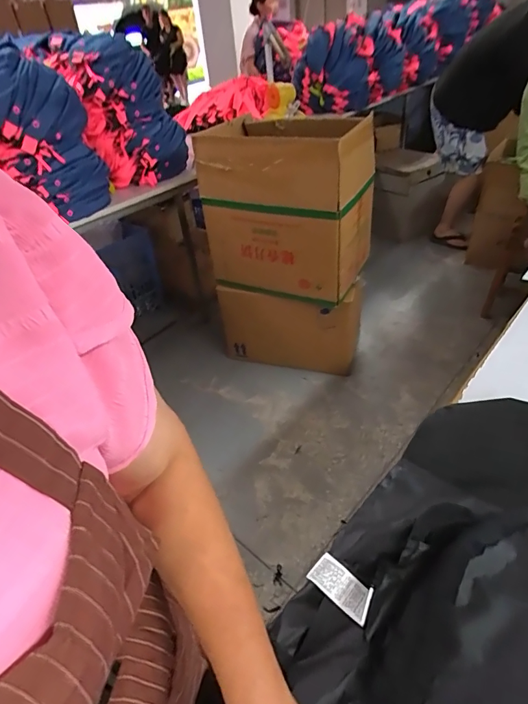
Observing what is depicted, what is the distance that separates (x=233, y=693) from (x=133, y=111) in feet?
6.17

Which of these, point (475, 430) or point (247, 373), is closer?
point (475, 430)

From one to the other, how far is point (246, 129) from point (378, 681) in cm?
174.3

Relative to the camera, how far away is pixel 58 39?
5.277ft

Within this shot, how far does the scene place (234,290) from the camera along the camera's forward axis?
1820 millimetres

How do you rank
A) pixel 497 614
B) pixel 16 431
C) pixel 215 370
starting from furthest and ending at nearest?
pixel 215 370
pixel 497 614
pixel 16 431

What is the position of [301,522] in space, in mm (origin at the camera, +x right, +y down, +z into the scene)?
(119, 544, 1344)

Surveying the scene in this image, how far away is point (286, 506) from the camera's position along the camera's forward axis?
1.39 metres

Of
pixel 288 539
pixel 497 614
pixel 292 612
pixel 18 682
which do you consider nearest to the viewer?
pixel 18 682

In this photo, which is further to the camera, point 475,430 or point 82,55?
point 82,55

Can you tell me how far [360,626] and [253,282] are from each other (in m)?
1.45

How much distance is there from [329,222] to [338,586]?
1151 mm

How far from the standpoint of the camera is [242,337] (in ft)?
6.32

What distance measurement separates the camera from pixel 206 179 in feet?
5.08

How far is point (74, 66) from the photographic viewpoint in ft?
5.03

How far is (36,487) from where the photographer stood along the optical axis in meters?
0.17

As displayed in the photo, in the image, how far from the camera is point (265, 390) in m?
1.81

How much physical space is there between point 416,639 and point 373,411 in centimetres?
133.5

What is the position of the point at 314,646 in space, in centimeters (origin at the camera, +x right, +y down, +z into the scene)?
(4.8, 27.9, 39.9)

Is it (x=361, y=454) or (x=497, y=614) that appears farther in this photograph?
(x=361, y=454)

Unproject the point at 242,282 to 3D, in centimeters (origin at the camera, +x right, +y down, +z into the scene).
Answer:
(-8.9, -29.0, 177.4)

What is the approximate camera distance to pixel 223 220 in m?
1.64

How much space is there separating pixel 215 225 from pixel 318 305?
20.49 inches
